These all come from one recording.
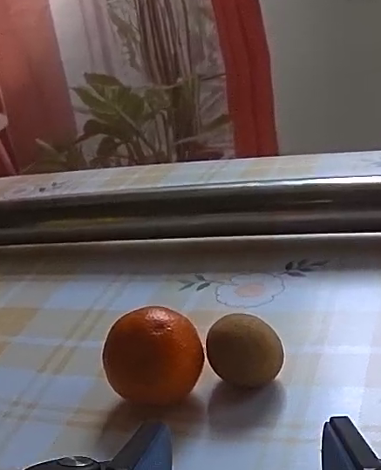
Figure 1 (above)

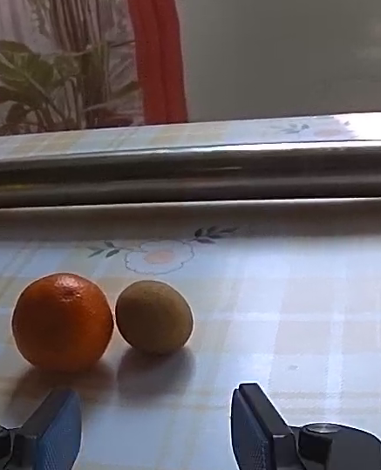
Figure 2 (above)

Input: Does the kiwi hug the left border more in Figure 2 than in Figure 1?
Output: yes
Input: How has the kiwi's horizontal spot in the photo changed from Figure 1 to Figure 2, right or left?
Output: left
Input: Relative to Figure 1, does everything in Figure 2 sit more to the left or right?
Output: left
